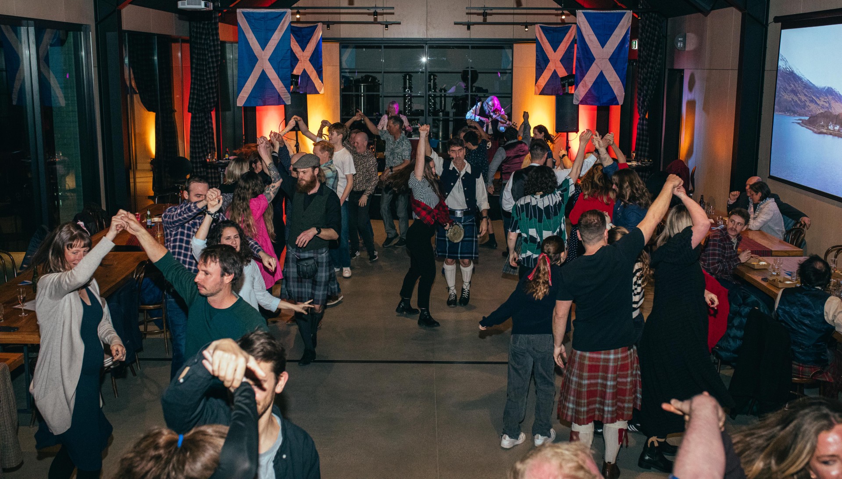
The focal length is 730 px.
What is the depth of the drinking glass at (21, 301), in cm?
521.9
